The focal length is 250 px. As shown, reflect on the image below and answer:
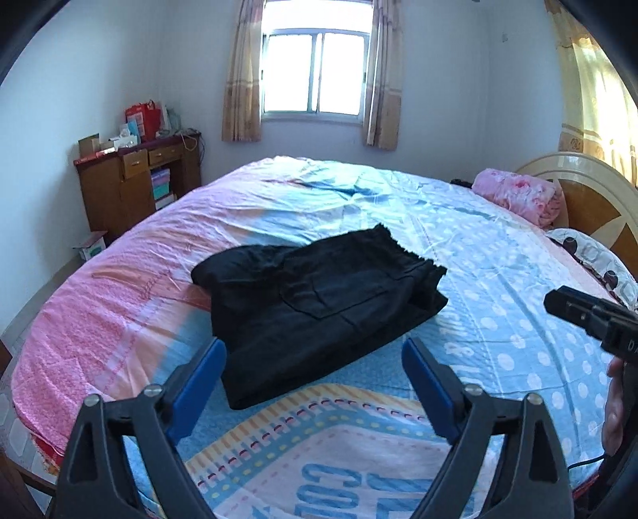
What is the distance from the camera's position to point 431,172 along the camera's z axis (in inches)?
80.28

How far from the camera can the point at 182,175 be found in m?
1.909

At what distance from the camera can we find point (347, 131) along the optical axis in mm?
1965

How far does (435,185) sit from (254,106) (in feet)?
5.741

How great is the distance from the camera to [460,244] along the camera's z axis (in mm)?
513

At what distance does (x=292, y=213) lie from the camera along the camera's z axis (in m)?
0.544

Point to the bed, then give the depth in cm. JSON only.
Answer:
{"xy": [498, 288], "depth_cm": 37.3}

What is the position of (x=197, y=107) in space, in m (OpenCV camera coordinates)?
(-1.161, -1.671, 1.857)

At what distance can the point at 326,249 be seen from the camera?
35.5 cm

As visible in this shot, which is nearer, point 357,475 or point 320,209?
point 357,475

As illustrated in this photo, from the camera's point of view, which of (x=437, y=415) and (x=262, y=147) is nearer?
(x=437, y=415)

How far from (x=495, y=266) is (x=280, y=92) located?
7.796ft

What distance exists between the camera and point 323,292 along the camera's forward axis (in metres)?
0.287

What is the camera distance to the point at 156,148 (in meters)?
1.448

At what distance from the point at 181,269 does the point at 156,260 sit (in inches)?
2.11

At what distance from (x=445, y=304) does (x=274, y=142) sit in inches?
88.55

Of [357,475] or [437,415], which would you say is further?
[357,475]

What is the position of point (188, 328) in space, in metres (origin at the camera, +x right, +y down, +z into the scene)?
(-0.143, 0.064, 0.251)
